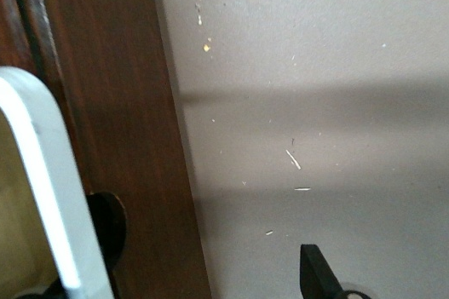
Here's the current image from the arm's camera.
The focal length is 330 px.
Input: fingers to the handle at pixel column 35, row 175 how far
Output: 94mm.
